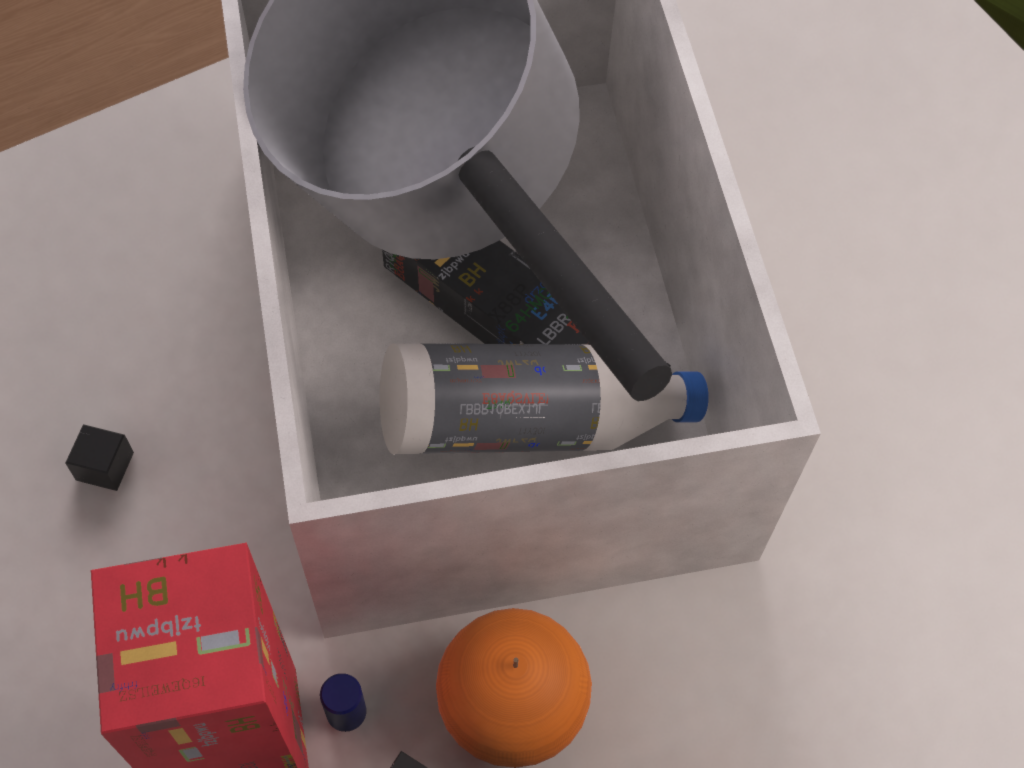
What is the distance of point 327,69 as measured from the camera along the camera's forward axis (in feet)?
2.770

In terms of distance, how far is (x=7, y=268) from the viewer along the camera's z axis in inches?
36.05

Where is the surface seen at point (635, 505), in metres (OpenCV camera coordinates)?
(0.063, 0.062, 0.715)

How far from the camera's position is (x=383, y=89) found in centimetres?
85.1

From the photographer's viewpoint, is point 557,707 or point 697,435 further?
point 697,435

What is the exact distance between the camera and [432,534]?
0.696 metres

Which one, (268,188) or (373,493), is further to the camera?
(268,188)

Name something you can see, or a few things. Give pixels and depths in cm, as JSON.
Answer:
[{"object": "bottle", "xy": [518, 399], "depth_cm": 75.2}, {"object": "cube", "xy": [99, 457], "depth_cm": 82.3}]

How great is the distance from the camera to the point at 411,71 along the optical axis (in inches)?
33.41

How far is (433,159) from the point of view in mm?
827

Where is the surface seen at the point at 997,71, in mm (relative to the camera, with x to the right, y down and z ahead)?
(354, -228, 1015)

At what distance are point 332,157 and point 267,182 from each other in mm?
53

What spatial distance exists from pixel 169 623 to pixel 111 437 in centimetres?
25.4

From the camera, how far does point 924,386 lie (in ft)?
2.914

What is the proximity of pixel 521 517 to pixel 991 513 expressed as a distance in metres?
0.323

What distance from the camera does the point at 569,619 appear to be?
0.809 meters

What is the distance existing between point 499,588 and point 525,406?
0.108m
